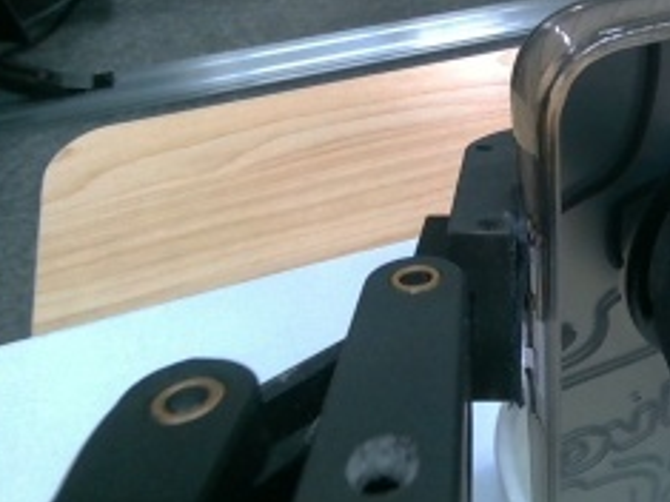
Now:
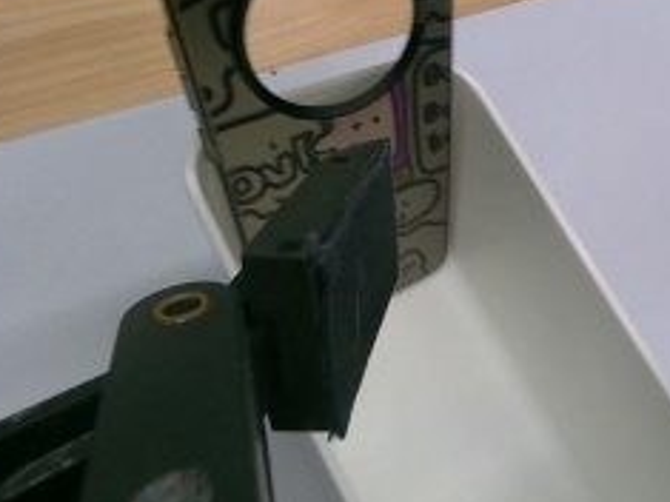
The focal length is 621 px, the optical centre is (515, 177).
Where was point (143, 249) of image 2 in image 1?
hidden
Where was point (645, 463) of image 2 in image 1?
out of view
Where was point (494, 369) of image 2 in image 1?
out of view
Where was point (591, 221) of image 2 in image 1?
out of view
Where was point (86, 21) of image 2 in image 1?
[357, 130]
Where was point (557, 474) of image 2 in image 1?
out of view
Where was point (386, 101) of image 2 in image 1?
out of view
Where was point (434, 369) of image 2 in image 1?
out of view
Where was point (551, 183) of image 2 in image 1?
out of view
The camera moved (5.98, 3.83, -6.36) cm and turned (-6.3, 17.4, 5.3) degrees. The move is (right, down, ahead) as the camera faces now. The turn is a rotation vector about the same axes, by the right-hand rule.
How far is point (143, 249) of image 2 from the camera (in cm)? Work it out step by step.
In image 1: hidden, so can't triangulate
Estimated depth ≈ 25.1 cm
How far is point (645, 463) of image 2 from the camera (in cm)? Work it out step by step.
In image 1: out of view, so can't triangulate
Estimated depth ≈ 20.5 cm
